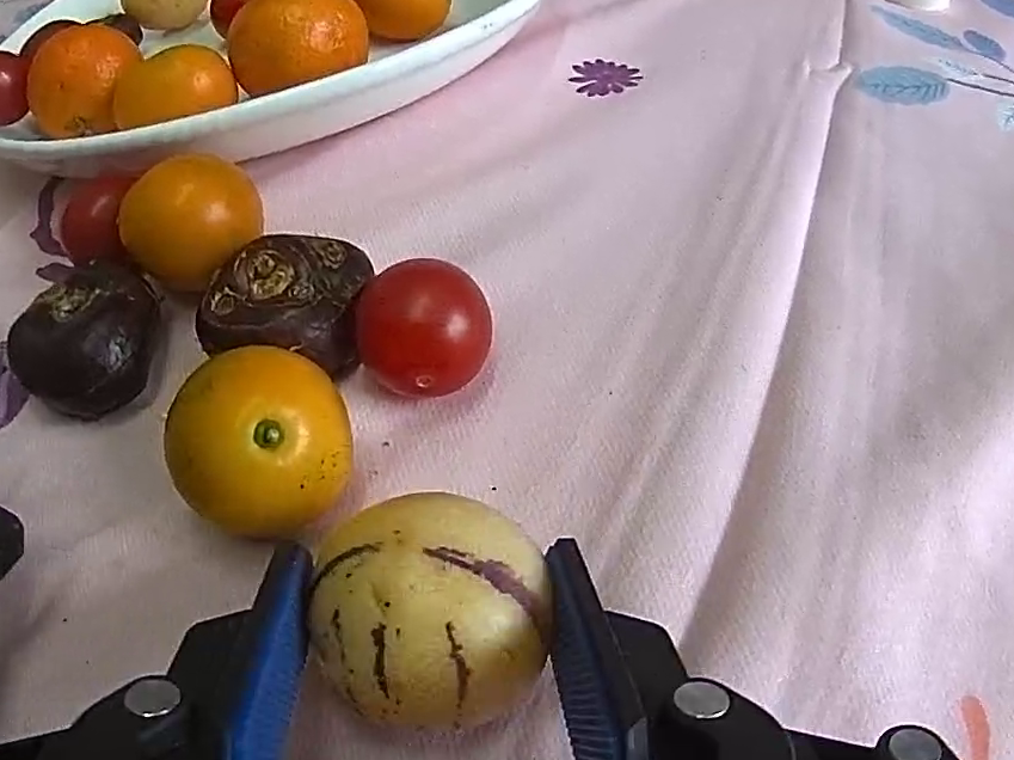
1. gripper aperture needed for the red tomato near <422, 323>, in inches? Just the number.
1.1
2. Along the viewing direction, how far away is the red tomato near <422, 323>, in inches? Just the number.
5.9
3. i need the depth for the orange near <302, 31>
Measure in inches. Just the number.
8.1
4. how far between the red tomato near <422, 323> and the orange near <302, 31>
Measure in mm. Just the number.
118
